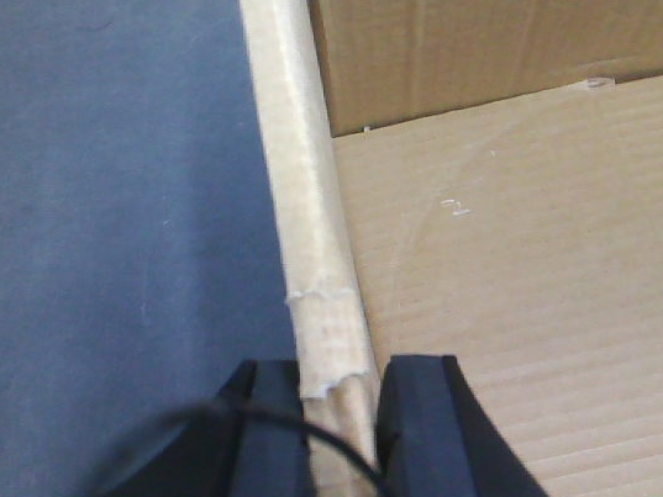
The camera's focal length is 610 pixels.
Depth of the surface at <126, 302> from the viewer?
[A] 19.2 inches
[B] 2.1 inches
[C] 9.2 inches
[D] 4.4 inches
A
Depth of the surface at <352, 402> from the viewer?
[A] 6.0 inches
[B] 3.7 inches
B
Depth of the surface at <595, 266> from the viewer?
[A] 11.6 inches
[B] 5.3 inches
A
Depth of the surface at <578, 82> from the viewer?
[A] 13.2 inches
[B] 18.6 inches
A
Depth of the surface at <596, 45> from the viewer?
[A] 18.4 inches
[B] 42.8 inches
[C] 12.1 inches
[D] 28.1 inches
C
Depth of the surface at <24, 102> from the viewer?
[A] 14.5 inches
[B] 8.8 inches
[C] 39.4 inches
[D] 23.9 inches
D
